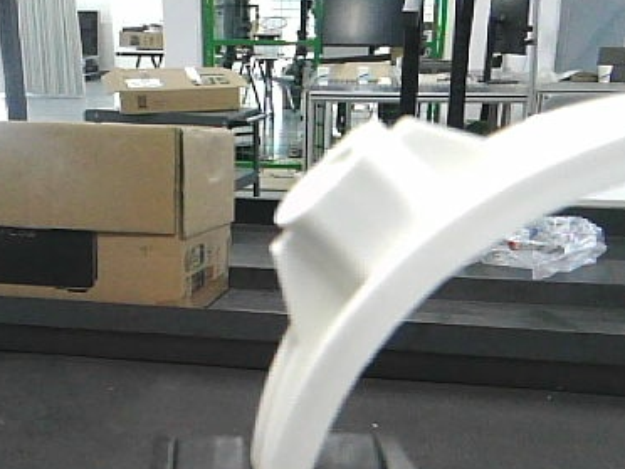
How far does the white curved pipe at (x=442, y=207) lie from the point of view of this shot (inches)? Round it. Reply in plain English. Maybe 3 in.
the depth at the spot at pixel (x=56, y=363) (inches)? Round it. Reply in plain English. It's 39 in away.
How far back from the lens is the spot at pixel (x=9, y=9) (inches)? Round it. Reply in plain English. Looks like 74 in.
